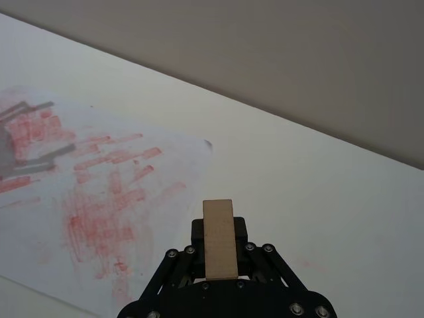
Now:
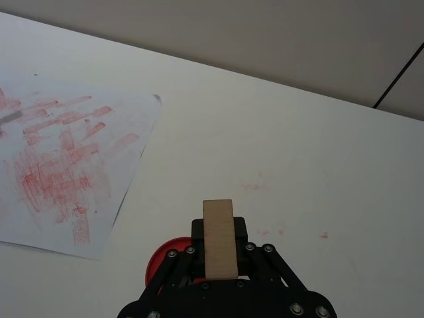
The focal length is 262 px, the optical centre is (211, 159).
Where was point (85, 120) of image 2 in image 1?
[134, 162]
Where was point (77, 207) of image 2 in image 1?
[118, 262]
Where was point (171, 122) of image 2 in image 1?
[220, 173]
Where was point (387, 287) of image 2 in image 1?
out of view
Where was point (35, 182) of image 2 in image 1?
[80, 227]
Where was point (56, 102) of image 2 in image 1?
[108, 138]
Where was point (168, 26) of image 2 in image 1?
[227, 69]
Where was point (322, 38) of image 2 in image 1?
[395, 102]
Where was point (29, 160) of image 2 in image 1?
[76, 201]
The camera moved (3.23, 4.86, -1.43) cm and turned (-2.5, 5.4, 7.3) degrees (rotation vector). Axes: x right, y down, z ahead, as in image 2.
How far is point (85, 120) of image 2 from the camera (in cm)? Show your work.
Same point in image 1: (134, 162)
Lens distortion: small
Corrected for the turn = (134, 162) rotated by (2.5, -5.4, -7.3) degrees = (107, 162)
Disparity in y = 162 - 120 = 42 px
Pixels from centre = 162 - 159 = 3 px
Depth = (focal length * move down - pixels from centre * move ahead) / disparity = (262 * 4.86 - 3 * (-1.43)) / 42 = (1273.32 - (-4.29)) / 42 = 1277.61 / 42 = 30.4 cm
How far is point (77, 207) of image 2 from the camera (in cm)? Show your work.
Same point in image 1: (118, 262)
Lens distortion: small
Corrected for the turn = (118, 262) rotated by (2.5, -5.4, -7.3) degrees = (105, 265)
Disparity in y = 265 - 207 = 58 px
Pixels from centre = 265 - 159 = 106 px
Depth = (focal length * move down - pixels from centre * move ahead) / disparity = (262 * 4.86 - 106 * (-1.43)) / 58 = (1273.32 - (-151.58)) / 58 = 1424.9 / 58 = 24.6 cm
